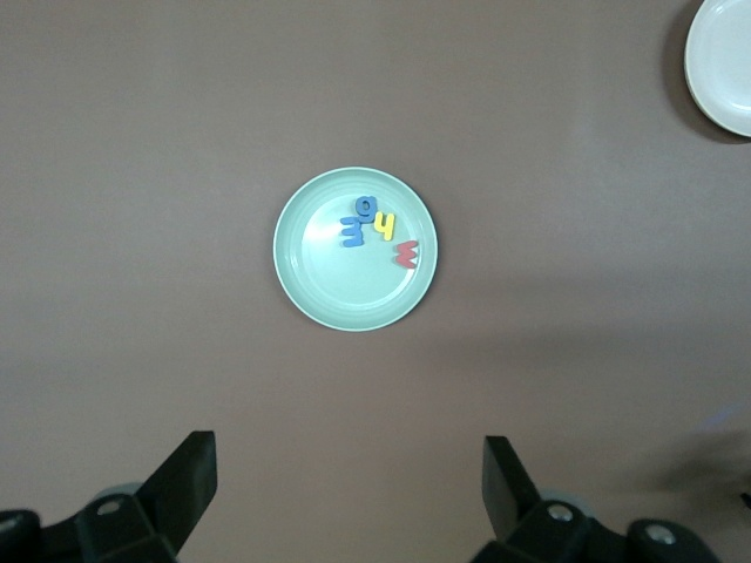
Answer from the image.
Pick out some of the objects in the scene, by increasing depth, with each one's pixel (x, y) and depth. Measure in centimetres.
white plate: [718, 43], 54.0 cm
yellow number four: [385, 226], 56.4 cm
blue letter: [353, 231], 56.8 cm
mint green plate: [374, 284], 57.5 cm

